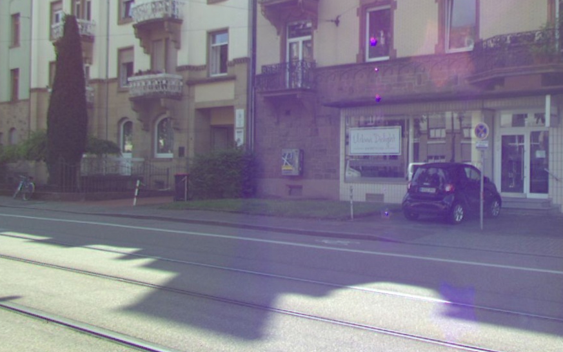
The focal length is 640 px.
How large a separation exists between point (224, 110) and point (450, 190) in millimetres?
14790

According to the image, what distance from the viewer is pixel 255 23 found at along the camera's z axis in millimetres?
27693

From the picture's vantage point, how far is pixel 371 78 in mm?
23157

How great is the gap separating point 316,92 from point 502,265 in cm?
1520

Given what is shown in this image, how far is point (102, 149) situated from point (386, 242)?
62.9ft

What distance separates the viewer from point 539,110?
62.9 ft

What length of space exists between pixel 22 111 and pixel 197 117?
17372 millimetres

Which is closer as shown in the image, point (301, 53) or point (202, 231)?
point (202, 231)

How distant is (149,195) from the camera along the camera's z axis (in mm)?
29011

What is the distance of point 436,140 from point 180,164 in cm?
1176

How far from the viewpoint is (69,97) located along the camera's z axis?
27.9 meters

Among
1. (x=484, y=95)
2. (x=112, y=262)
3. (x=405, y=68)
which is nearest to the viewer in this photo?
(x=112, y=262)

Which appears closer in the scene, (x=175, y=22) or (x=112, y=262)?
(x=112, y=262)

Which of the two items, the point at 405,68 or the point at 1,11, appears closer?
the point at 405,68

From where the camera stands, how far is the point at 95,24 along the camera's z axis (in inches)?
1426

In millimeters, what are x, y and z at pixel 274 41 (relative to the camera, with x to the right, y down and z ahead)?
(-243, -5438, 26850)

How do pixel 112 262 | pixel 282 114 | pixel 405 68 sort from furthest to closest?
pixel 282 114 > pixel 405 68 > pixel 112 262

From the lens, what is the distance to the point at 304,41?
25913 millimetres

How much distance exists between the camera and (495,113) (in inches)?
796

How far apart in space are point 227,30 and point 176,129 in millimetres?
5099

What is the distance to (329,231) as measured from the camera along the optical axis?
16.3 metres

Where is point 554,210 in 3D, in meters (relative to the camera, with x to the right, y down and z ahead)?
(8.03, 1.01, 18.06)

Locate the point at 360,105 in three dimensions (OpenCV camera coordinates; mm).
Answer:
(2778, -2406, 22382)
